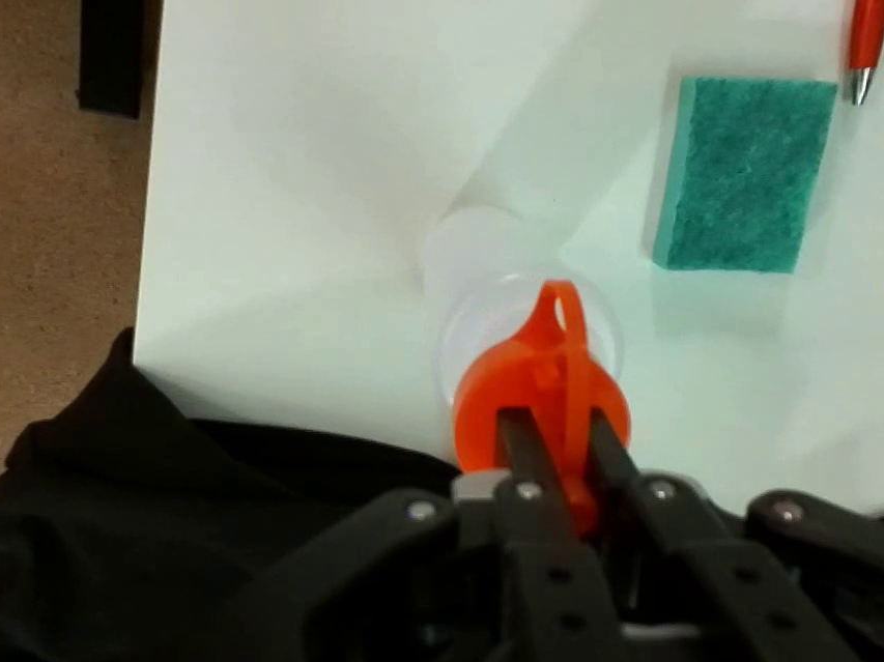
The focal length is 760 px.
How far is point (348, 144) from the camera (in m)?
0.336
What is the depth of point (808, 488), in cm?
40.0
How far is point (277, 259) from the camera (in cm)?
35.3
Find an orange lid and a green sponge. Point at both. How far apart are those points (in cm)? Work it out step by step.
Orange lid: at (540, 374), depth ≈ 16.5 cm
Green sponge: at (751, 122), depth ≈ 32.4 cm
Difference in the image plane ≈ 15.9 cm
Depth difference = 32.4 - 16.5 = 15.9 cm
Straight-line distance = √(difference in the image plane² + depth difference²) = √(15.9² + 15.9²) = 22.5 cm
